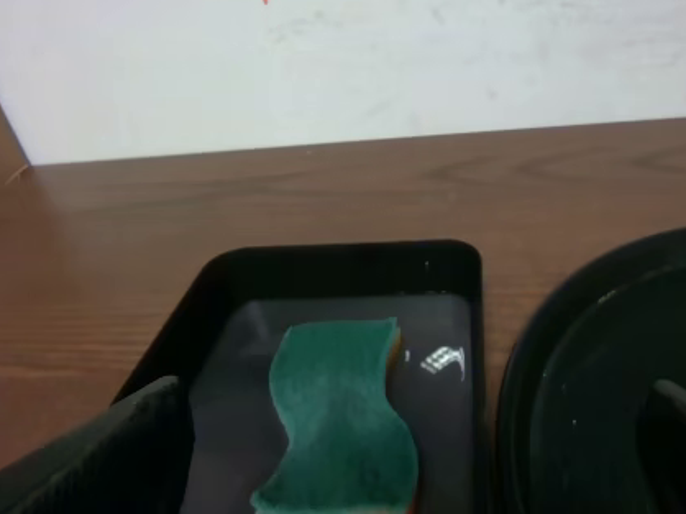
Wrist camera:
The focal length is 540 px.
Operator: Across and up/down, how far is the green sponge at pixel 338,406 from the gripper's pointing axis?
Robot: 37 millimetres to the left, 126 millimetres down.
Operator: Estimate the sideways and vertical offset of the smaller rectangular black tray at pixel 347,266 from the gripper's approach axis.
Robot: 47 millimetres to the left, 119 millimetres down.
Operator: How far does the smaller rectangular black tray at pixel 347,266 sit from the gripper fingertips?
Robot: 275 millimetres.
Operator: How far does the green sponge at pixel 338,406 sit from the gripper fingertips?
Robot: 180 millimetres.
